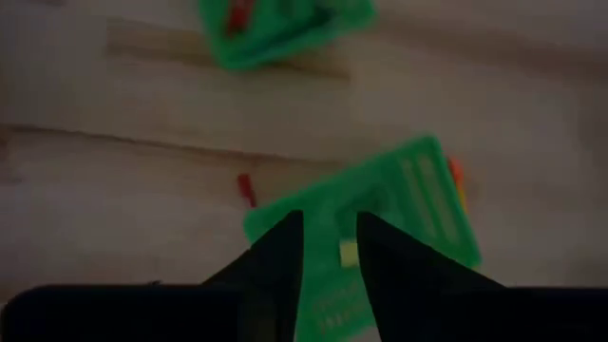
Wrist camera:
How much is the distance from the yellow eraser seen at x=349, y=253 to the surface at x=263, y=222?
About 9.3cm apart.
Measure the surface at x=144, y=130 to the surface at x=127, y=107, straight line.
It's about 2.2cm.
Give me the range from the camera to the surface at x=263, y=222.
21.8cm.
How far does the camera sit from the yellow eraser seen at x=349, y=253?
Its depth is about 27.1cm.
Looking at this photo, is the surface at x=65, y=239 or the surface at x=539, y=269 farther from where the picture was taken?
The more distant is the surface at x=539, y=269.
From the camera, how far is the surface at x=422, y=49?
That's 28.0cm.
